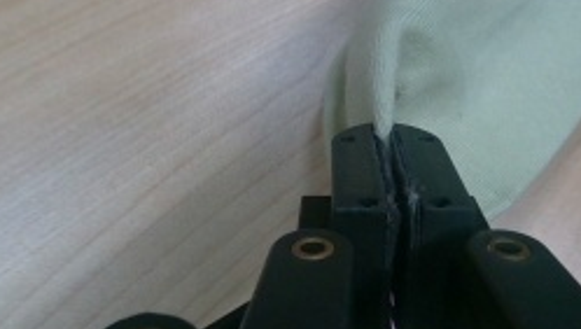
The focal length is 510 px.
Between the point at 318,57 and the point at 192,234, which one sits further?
the point at 318,57

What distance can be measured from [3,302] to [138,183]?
4.5 centimetres

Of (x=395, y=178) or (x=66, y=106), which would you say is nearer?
(x=395, y=178)

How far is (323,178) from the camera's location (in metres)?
0.160

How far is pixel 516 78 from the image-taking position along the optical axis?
159mm

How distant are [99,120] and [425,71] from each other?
9.7cm

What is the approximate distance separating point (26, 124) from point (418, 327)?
0.126 m

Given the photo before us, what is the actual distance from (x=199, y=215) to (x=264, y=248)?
21mm

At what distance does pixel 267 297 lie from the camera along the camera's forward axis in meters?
0.065

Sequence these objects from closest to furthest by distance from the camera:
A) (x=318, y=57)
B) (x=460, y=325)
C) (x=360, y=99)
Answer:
1. (x=460, y=325)
2. (x=360, y=99)
3. (x=318, y=57)

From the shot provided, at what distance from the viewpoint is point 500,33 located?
0.159 meters

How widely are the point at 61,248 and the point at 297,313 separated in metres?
0.103

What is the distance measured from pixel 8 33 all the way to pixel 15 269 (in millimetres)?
73

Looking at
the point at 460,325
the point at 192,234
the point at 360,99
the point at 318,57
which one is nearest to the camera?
the point at 460,325

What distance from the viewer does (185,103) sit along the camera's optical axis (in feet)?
0.531

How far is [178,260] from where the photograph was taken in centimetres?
14.6

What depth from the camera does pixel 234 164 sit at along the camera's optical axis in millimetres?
157

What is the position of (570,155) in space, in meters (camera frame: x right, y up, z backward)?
(0.102, 0.003, -0.176)

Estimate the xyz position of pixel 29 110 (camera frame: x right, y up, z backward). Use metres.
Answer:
(-0.076, 0.016, -0.154)

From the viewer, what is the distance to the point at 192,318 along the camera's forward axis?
5.56 inches

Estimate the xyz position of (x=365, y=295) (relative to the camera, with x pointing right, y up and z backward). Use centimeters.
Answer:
(1.2, -2.1, -8.1)

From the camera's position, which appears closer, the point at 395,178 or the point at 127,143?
the point at 395,178

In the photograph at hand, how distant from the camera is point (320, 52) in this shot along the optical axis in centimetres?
17.5
